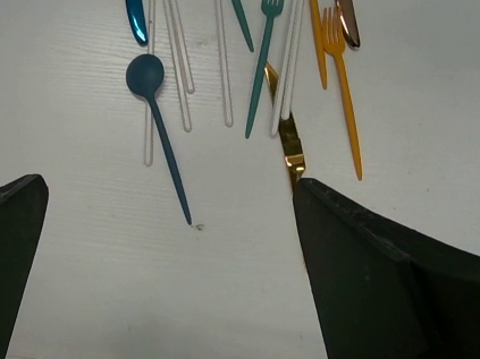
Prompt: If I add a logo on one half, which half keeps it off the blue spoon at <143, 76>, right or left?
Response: right

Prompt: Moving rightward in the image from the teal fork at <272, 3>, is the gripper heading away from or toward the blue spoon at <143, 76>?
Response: away from

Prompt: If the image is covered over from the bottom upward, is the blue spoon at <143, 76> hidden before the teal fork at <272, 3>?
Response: yes

